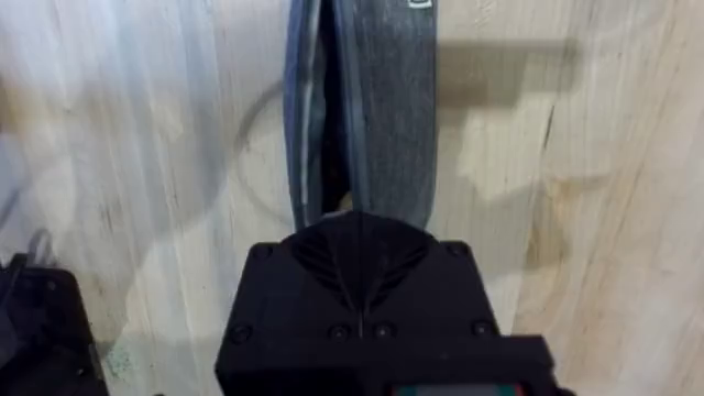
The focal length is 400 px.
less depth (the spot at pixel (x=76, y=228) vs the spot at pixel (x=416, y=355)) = the spot at pixel (x=416, y=355)
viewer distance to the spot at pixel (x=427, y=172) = 24.9 centimetres
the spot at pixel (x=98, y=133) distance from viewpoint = 30.4 centimetres
